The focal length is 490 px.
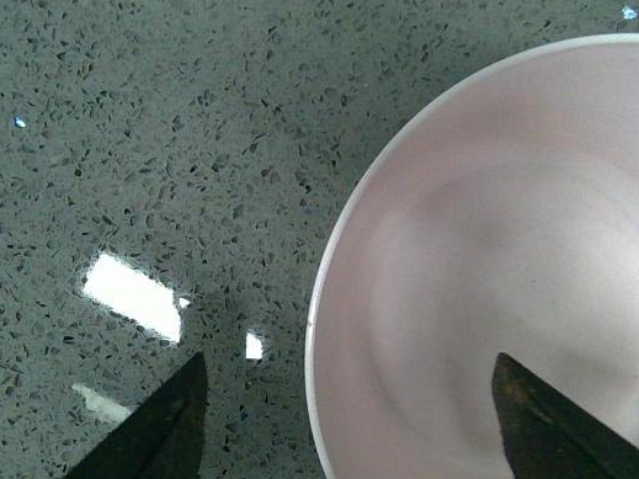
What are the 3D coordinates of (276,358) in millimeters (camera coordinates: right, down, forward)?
(-12, 33, 133)

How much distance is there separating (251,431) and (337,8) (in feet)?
0.390

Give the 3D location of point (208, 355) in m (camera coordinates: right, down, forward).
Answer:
(-0.030, 0.032, 0.132)

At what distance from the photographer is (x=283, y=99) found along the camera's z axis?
0.135 m

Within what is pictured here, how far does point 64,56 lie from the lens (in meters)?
0.131

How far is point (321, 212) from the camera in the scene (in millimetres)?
135

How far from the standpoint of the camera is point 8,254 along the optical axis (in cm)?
12.9

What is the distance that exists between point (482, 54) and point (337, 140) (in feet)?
0.153

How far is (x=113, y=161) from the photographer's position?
0.131 meters

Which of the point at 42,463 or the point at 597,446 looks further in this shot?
the point at 42,463

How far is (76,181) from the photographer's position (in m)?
0.130

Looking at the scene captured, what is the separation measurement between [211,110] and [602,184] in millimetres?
109

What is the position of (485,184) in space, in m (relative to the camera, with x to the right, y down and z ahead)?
(0.046, -0.015, 0.137)

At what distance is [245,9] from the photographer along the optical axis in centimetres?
13.5

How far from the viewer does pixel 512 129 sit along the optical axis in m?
0.125

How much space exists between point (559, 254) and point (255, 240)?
8.4 cm

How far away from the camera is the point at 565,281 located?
137 millimetres

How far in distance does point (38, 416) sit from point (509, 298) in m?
0.133

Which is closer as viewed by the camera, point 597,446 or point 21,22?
point 597,446

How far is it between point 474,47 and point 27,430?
6.38 inches

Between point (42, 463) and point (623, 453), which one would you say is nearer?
point (623, 453)
